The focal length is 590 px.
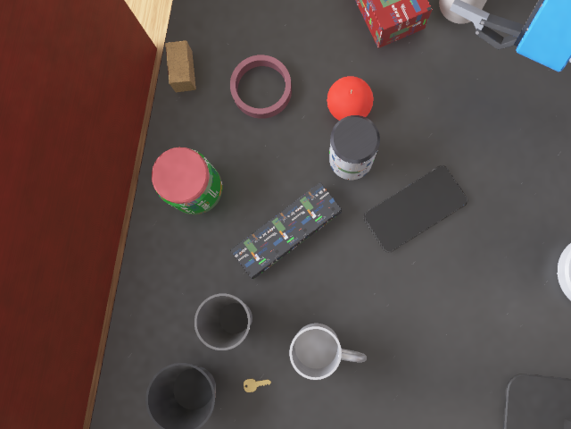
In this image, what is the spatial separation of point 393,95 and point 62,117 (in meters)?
0.622

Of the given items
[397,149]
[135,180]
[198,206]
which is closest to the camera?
[198,206]

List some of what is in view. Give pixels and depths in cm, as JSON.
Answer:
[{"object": "box", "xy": [180, 66], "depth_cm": 89.4}, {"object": "mug", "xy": [319, 352], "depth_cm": 86.2}, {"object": "cup", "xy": [222, 322], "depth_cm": 87.7}]

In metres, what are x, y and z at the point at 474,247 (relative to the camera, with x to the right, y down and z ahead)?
(0.281, 0.048, 0.871)

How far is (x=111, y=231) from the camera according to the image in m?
1.457

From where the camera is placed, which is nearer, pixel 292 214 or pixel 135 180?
pixel 292 214

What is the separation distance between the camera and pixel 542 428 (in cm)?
82.2

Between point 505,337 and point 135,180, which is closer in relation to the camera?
point 505,337

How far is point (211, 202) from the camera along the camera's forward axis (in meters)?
0.866

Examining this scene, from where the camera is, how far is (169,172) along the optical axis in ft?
2.642

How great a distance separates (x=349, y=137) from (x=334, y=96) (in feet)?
0.346

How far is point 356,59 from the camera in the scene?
92.1 centimetres

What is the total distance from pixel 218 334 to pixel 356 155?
12.28 inches

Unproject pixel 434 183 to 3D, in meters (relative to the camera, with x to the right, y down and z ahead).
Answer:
(0.224, -0.046, 0.879)

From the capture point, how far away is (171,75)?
0.893 m

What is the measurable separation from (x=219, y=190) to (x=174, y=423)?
32.7cm

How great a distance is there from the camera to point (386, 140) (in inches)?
35.48

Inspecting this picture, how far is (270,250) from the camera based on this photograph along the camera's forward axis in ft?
2.796
